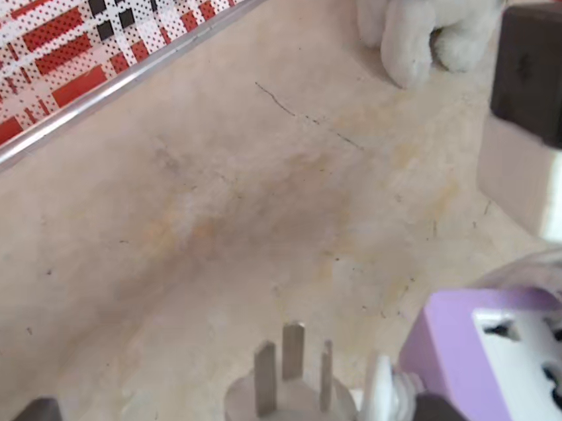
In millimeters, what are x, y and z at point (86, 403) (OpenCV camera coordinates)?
(-147, 134, 333)

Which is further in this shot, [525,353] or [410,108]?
[410,108]

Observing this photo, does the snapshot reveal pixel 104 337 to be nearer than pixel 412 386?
No

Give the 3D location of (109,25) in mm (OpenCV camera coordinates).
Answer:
(-207, -209, 502)

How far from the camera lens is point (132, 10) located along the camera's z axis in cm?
51.3

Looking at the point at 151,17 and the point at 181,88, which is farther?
the point at 151,17

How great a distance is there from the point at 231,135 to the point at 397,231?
187 millimetres

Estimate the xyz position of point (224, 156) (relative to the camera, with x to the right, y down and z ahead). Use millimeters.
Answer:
(-59, -53, 451)

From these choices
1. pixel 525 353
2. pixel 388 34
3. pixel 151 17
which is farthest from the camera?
pixel 151 17

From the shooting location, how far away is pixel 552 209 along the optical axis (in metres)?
0.105

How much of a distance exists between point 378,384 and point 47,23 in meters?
0.477

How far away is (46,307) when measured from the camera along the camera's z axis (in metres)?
0.367

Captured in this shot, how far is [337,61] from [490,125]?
0.425 meters

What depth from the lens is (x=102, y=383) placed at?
340 mm

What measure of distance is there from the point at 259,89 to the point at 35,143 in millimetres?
254

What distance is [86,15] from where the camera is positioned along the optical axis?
0.471 metres

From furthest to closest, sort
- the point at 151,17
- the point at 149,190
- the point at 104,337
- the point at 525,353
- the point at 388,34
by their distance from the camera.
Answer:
the point at 151,17
the point at 388,34
the point at 149,190
the point at 104,337
the point at 525,353

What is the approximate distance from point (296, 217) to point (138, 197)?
15.3 centimetres

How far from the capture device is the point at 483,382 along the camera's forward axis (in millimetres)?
134

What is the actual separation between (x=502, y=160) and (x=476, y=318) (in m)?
0.052

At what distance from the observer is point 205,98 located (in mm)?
492

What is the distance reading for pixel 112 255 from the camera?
393 millimetres

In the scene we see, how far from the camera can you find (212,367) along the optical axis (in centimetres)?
35.0
